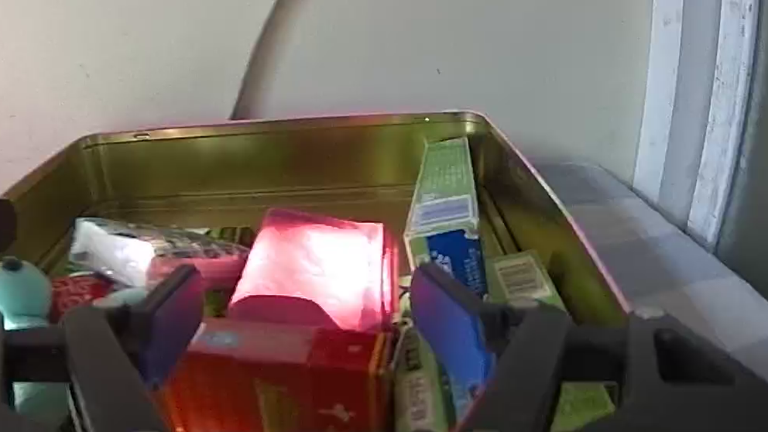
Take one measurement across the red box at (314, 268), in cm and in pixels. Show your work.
Real span ≈ 6.4 cm
Edge pixels: (246, 263), (395, 276)
Apparent span = √((395 − 246)² + (276 − 263)²) = 150 px
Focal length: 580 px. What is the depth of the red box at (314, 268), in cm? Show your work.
Depth = focal length × real span / apparent span = 580 × 6.4 / 150 = 24.7 cm
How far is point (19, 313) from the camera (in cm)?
19.4
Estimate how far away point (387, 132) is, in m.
0.387
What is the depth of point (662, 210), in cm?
46.1
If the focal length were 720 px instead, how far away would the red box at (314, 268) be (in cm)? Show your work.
Depth = focal length × real span / apparent span = 720 × 6.4 / 150 = 30.7 cm
